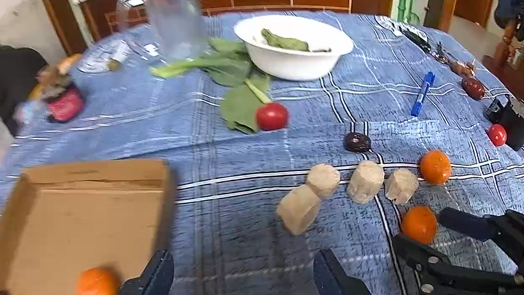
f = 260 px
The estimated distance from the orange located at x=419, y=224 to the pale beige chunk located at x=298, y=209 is 4 inches.
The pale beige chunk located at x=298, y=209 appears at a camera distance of 7 inches.
